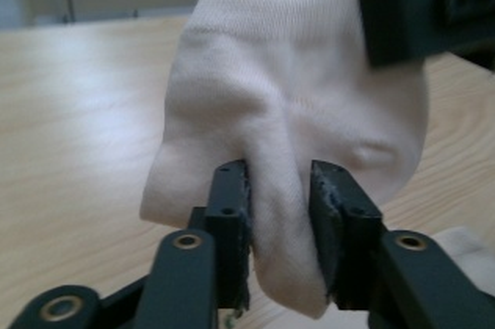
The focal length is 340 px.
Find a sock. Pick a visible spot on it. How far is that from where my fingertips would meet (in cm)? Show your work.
Where the fingertips would meet: at (273, 207), depth ≈ 11.4 cm
Sock: at (279, 102), depth ≈ 10.9 cm
Ahead = object depth - fingertip depth = 10.9 - 11.4 = -0.5 cm
Right of the fingertips ≈ 0.2 cm
Down from the fingertips ≈ -3.4 cm
Distance = √(ahead² + right² + down²) = √((-0.5)² + 0.2² + (-3.4)²) = 3.4 cm
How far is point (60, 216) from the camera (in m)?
0.199
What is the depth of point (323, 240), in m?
0.088
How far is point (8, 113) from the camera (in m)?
0.266
